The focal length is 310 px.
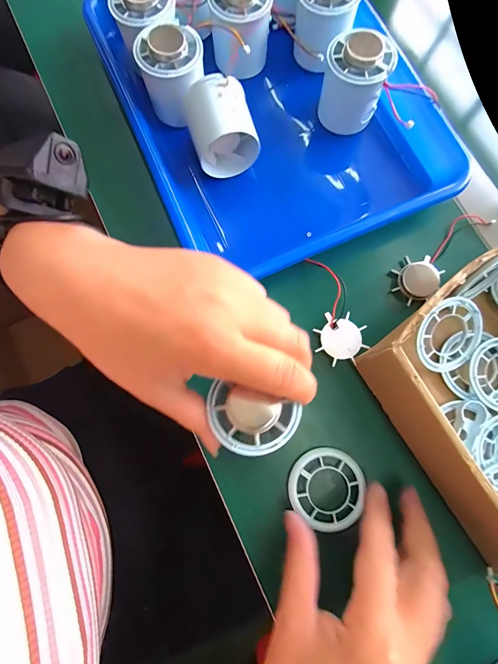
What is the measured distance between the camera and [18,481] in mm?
187

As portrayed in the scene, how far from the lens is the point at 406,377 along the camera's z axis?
0.19m

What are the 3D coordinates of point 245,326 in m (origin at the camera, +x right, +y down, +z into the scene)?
(-0.002, -0.003, 0.153)

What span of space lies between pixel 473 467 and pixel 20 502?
259 mm

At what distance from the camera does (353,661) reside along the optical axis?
153 mm

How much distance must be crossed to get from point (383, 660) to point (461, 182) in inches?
12.63

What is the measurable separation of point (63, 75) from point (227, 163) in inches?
13.80

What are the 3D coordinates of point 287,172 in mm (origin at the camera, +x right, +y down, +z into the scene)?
(41, -170, 332)

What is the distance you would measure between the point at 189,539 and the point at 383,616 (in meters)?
0.28

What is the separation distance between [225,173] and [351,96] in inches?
4.87

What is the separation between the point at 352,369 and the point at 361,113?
0.733 feet

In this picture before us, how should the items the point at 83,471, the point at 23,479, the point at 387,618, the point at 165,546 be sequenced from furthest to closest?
the point at 165,546 > the point at 83,471 > the point at 23,479 > the point at 387,618

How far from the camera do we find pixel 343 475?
0.778 feet

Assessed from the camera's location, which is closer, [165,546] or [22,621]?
[22,621]

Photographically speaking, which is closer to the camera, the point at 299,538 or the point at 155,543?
the point at 299,538

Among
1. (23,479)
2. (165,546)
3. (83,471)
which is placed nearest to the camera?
(23,479)

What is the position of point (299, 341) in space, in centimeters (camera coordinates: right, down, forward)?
(2.7, 0.5, 16.5)

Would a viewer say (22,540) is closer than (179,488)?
Yes

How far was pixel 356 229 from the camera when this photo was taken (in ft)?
0.82

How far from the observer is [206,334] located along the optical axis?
142mm

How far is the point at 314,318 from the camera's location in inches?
10.03

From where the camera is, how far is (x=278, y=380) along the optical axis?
15.2cm

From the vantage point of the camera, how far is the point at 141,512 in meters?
0.39
